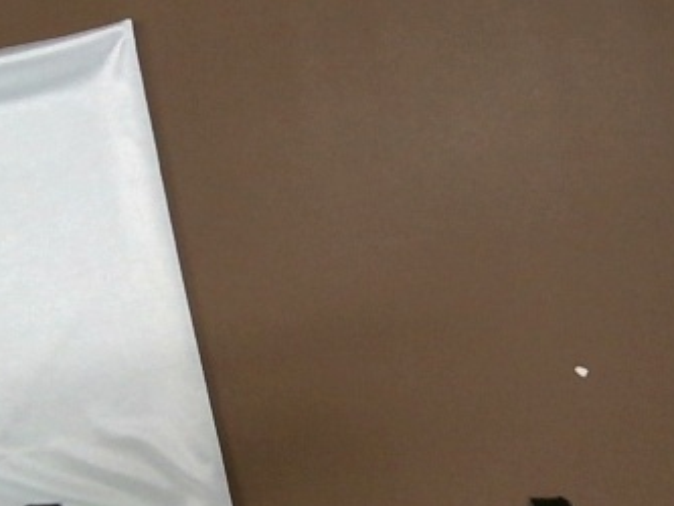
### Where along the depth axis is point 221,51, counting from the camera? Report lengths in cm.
The camera is 63.7 cm from point 221,51.

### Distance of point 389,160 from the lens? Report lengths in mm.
Somewhere near 635 mm.

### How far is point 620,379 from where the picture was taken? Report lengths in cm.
The depth is 63.6 cm.

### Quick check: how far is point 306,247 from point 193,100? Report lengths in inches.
approx 6.0 in

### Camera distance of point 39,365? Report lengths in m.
Somewhere near 0.652 m.

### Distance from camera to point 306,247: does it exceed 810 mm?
Nope

